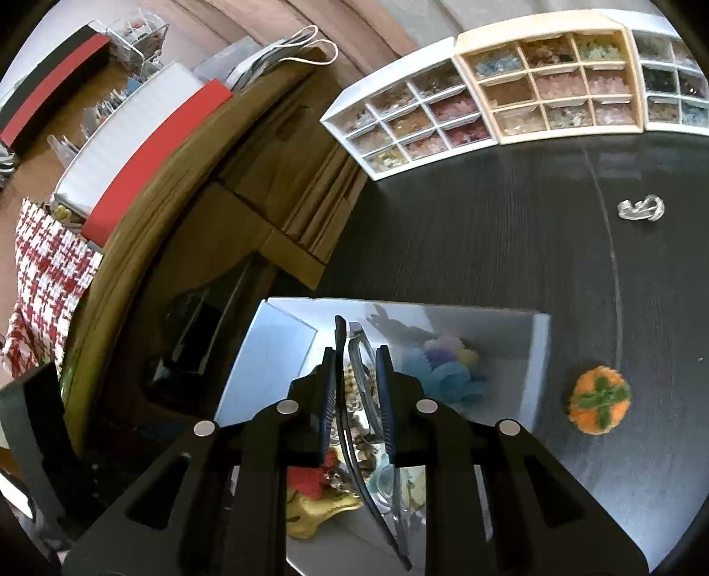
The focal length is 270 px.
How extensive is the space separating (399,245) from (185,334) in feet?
1.047

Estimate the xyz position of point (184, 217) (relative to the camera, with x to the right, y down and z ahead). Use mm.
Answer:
(-222, -89, 297)

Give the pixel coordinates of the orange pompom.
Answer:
(601, 406)

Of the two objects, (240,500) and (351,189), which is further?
(351,189)

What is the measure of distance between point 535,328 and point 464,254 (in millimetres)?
132

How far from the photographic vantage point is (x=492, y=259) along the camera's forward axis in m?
0.189

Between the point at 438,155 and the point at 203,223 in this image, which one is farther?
the point at 203,223

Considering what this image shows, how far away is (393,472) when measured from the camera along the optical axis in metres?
0.127

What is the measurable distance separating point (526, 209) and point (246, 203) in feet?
1.170

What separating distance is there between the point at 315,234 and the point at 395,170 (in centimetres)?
18.7

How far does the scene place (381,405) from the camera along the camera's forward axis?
3.39 inches

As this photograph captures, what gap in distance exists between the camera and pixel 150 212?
19.8 cm

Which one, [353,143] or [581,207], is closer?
[581,207]

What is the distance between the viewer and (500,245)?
0.190 m

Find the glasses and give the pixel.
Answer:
[355,426]

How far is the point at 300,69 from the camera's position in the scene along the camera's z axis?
37.2 centimetres

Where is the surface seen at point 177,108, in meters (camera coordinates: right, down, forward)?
(-0.222, -0.222, 0.232)

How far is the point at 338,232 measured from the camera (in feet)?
1.635

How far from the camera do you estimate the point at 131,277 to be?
18.5cm
